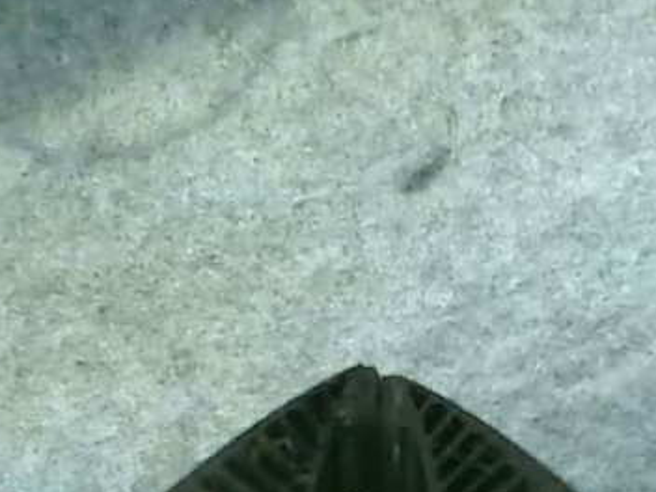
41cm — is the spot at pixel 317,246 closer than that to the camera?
yes
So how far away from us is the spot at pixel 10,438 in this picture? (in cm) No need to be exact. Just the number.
20
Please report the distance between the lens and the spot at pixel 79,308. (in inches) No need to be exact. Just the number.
8
